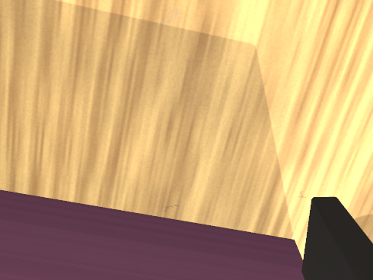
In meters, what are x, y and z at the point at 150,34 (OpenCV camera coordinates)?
(-0.012, -0.034, 0.132)

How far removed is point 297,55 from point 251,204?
0.06 meters

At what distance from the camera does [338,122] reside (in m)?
0.14

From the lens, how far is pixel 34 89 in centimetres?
13.9

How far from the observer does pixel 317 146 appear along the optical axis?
5.87 inches

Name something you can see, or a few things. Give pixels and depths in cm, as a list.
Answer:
- block [125, 279]: 12.5 cm

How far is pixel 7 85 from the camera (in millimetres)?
138

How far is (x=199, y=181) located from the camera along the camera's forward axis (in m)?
0.15

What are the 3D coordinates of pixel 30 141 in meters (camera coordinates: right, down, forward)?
(-0.056, 0.001, 0.147)

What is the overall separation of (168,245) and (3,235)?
0.179 ft

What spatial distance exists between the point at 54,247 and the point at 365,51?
0.12m

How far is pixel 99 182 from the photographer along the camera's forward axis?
0.504 feet

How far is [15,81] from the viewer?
0.14m

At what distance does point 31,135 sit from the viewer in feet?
0.48

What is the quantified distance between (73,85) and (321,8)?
3.34 inches
